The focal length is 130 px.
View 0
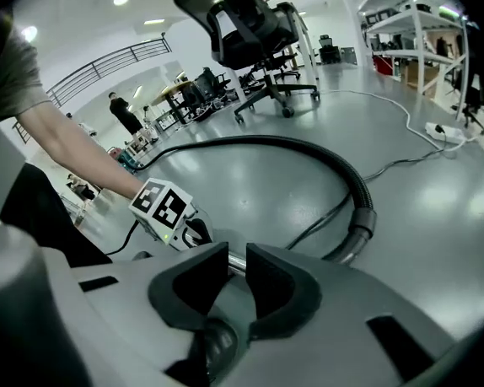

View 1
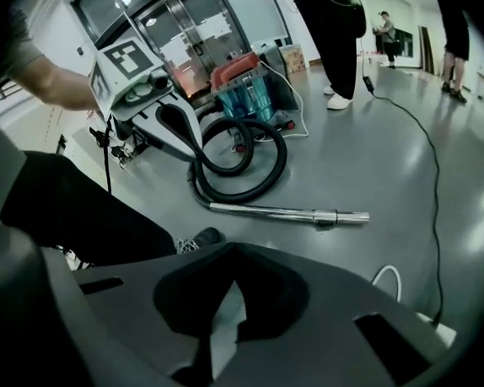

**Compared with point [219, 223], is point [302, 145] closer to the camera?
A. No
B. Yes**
A

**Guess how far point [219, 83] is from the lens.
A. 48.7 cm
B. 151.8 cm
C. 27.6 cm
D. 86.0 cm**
A

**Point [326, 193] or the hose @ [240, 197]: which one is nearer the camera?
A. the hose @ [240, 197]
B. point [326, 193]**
B

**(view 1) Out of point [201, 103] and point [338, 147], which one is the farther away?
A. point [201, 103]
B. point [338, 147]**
A

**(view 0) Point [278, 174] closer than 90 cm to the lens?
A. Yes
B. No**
A

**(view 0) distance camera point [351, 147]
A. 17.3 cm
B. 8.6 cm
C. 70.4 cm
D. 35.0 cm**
D

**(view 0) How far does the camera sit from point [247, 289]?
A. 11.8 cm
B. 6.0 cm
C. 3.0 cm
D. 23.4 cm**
D

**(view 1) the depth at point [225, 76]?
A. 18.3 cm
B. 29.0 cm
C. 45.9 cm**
C

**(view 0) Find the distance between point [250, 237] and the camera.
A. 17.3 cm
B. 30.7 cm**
B

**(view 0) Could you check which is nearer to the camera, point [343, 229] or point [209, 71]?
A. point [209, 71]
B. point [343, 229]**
B

